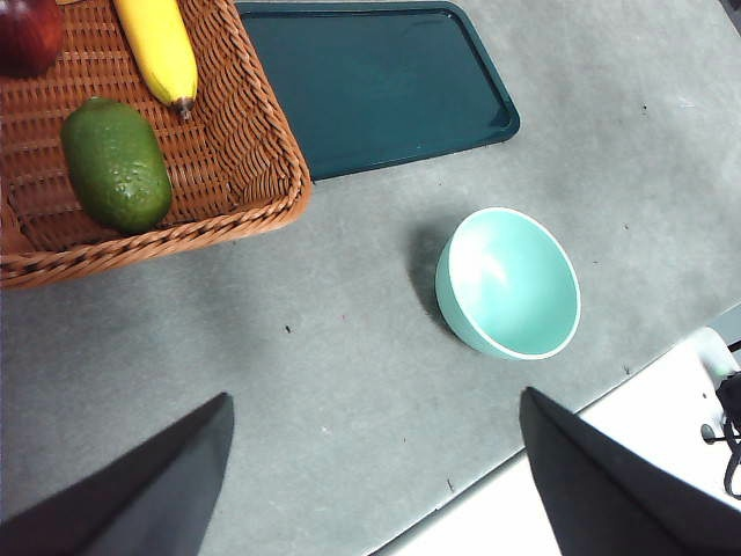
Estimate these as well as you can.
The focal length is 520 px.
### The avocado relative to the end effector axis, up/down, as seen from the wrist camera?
up by 1.1 inches

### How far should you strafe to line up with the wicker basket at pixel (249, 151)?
left by 3.5 inches

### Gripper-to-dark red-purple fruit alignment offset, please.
left by 7.9 inches and up by 3.9 inches

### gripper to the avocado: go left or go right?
left

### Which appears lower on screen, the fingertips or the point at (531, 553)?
the point at (531, 553)

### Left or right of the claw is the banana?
left

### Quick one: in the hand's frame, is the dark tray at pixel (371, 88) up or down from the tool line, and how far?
up by 2.6 inches

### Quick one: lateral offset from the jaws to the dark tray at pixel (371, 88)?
left by 0.3 inches

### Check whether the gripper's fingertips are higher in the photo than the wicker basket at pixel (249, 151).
no

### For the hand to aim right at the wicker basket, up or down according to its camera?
up

